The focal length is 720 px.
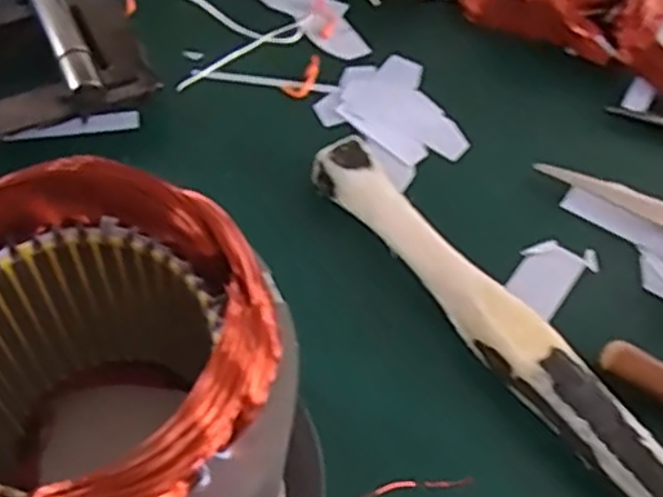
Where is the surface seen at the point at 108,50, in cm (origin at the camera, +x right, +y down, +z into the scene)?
(-15.7, -13.8, 50.4)

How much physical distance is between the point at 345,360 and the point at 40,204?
22.1 cm

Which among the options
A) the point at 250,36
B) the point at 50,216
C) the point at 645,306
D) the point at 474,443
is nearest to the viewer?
the point at 50,216

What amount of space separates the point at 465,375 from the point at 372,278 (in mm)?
81

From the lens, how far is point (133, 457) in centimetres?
19.5

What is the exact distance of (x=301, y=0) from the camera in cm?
59.8

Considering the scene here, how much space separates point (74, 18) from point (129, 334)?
276 mm

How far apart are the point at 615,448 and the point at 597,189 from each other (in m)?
0.193

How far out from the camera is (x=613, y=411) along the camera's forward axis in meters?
0.388

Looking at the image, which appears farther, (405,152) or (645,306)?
(405,152)

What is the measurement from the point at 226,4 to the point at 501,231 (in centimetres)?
27.8

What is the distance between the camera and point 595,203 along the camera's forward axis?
50.8 cm

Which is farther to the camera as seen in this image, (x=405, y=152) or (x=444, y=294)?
(x=405, y=152)

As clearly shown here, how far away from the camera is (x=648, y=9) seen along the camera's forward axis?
0.592m

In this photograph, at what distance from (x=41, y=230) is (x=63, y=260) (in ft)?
0.055

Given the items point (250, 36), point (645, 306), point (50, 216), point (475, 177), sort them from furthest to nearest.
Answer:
point (250, 36) → point (475, 177) → point (645, 306) → point (50, 216)

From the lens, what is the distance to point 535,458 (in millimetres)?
399

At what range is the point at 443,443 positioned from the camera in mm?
400

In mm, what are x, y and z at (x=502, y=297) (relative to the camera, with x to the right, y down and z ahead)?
(92, 29, 425)

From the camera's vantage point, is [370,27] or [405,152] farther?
[370,27]

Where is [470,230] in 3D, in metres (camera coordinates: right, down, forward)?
(0.085, -0.009, 0.488)

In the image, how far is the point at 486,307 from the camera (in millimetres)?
421

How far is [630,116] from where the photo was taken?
564 mm
